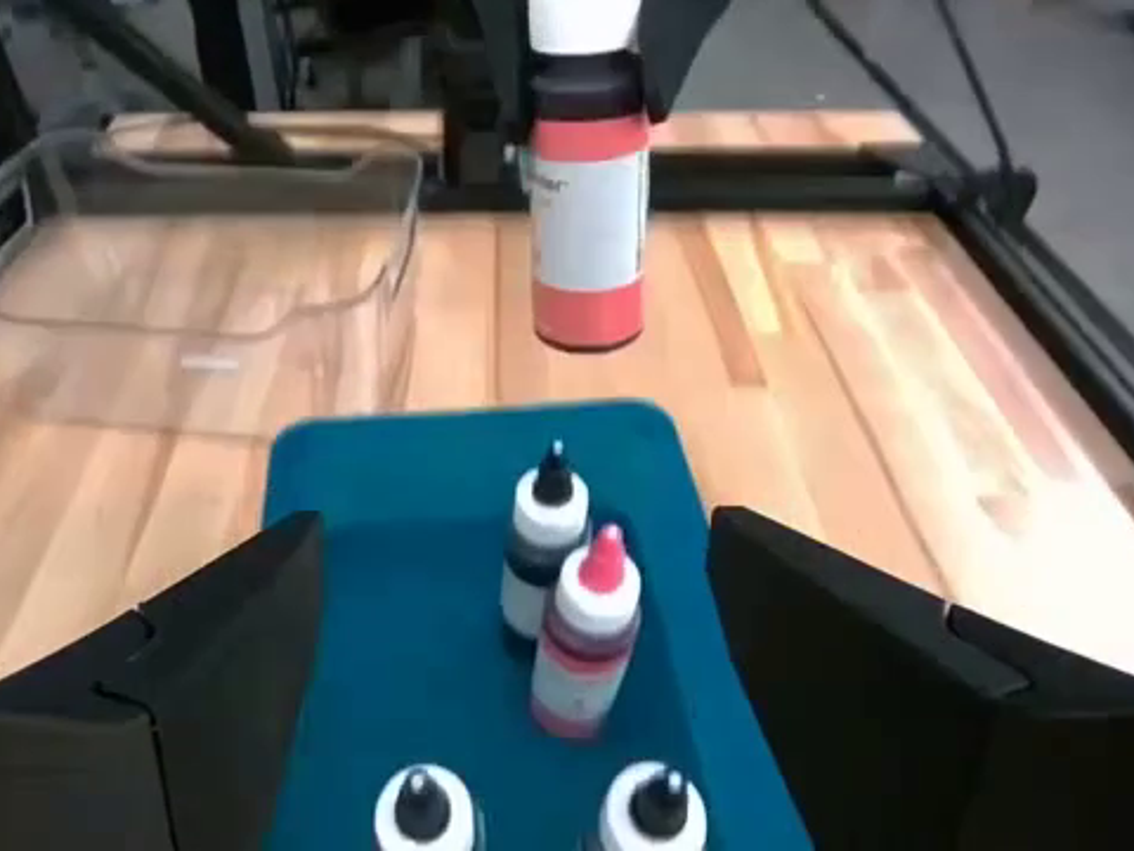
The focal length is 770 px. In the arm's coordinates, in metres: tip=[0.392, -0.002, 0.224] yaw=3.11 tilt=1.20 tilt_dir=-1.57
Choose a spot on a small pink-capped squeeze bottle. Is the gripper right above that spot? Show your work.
Small pink-capped squeeze bottle: at (587, 637)
Going straight down, the gripper lands: below the picture
Error right in the picture ≈ 0.023 m
Error up in the picture ≈ 0.076 m
Picture right, in the arm's axes = (cos(yaw), sin(yaw)) = (cos(3.11), sin(3.11)) = (-1.000, 0.032)
Picture up, in the arm's axes = (-sin(yaw), cos(yaw)) = (-0.032, -1.000)
Move = error right × picture right + error up × picture up = 0.023 × (-1.000, 0.032) + 0.076 × (-0.032, -1.000) = (-0.025, -0.075) m
New position = tip + move = (0.392, -0.002) + (-0.025, -0.075) = (0.367, -0.077) m
Distance to move = √((-0.025)² + (-0.075)²) = 0.079 m
Lined up (within 0.02 m)? 0.079 ≥ 0.02, so no
